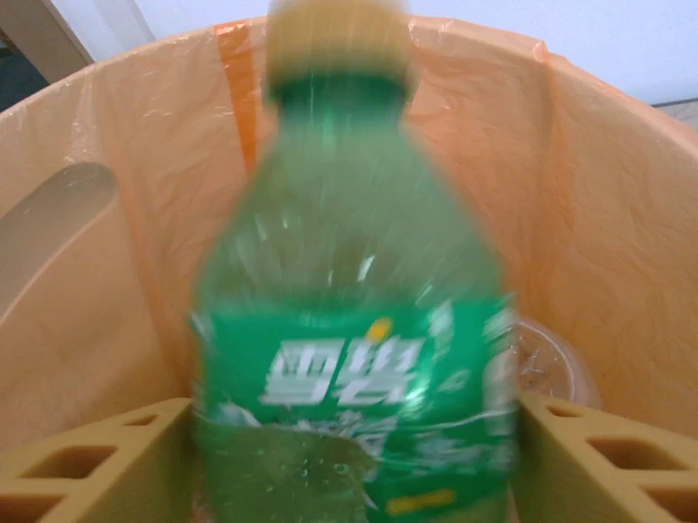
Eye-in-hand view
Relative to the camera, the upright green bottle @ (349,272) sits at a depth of 8 cm.
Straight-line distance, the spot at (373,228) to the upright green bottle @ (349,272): 1 cm.
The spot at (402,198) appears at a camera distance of 8 cm.
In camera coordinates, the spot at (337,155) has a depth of 9 cm.
